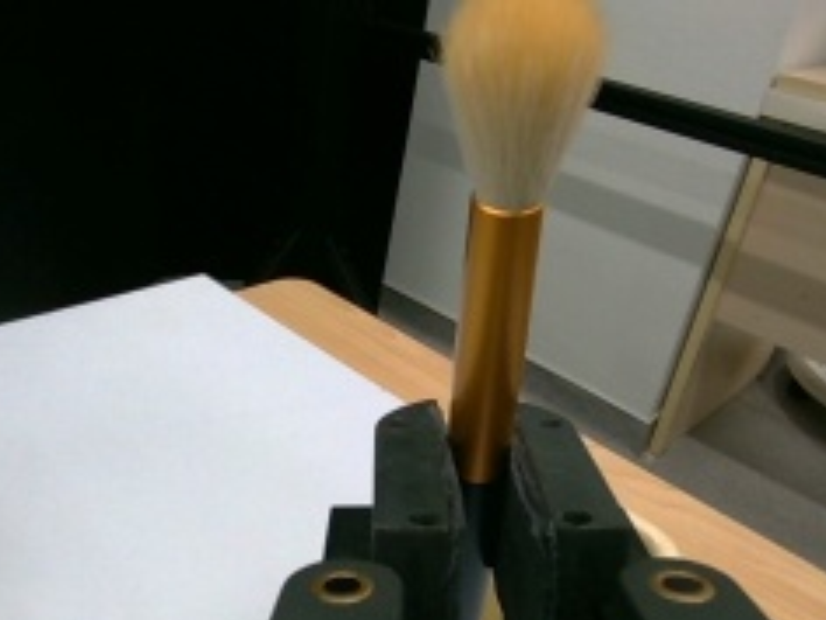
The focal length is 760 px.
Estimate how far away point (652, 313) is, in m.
1.460
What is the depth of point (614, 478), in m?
0.468
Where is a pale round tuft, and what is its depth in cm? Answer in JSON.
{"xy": [523, 43], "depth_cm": 7.1}
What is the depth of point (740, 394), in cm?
185.1
